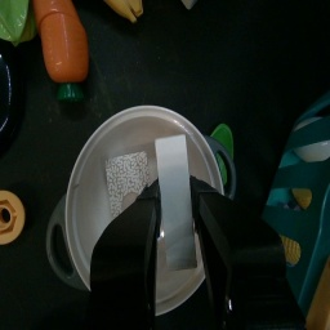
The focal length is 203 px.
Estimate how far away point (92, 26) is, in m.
0.180
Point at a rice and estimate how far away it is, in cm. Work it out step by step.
Position in the image: (126, 179)
Opposite edges: (106, 187), (148, 180)
Span in pixels = √((148 - 106)² + (187 - 180)²) = 43 px
Real span ≈ 3.4 cm
Depth = focal length · real span / span in pixels = 203 · 3.4 / 43 = 16.1 cm
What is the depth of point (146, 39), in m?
0.187
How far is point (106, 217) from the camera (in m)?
0.167
